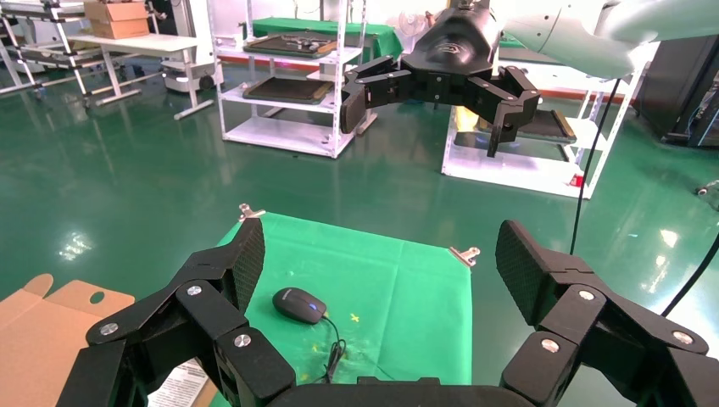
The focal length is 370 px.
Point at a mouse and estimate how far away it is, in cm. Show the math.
Location: (295, 303)
Opposite edges: (276, 293), (321, 316)
Apparent size = √((321 - 276)² + (316 - 293)²) = 51 px
Physical size ≈ 9.5 cm
Distance = focal length × physical size / apparent size = 370 × 9.5 / 51 = 68.9 cm
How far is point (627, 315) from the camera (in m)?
0.099
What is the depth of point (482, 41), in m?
0.298
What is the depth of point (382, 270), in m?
0.820
